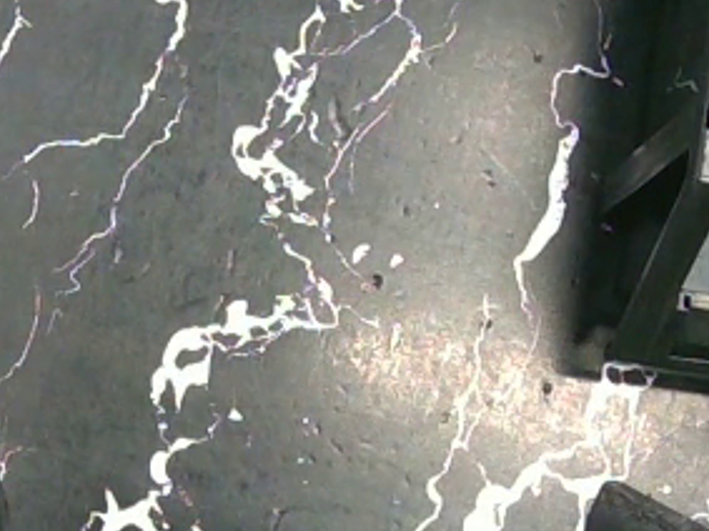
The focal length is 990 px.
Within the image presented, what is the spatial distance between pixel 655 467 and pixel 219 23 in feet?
0.66

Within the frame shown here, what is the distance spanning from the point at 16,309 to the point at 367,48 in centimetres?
14.1

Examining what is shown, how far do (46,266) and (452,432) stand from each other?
0.14 m

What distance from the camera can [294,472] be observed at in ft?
0.99

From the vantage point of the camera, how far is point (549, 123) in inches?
13.01

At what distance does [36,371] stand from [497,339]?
0.15 metres

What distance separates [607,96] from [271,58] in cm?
11.1

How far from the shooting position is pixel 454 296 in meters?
0.32

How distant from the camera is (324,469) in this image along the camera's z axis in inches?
11.94

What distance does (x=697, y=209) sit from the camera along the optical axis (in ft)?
0.83

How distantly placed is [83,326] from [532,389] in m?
0.14

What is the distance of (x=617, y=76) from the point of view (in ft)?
1.10

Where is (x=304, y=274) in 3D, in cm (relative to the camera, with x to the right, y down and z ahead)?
(-1.6, 0.3, 31.5)

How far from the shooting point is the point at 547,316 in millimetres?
318

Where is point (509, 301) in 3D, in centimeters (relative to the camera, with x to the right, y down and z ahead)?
(4.9, 1.2, 31.8)

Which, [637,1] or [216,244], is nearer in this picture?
[216,244]

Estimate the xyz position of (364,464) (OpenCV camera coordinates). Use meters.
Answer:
(0.003, 0.063, 0.304)

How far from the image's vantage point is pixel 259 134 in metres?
0.32

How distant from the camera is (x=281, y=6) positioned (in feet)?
1.09

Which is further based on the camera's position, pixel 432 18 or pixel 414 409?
pixel 432 18

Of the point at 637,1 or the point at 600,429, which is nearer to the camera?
the point at 600,429
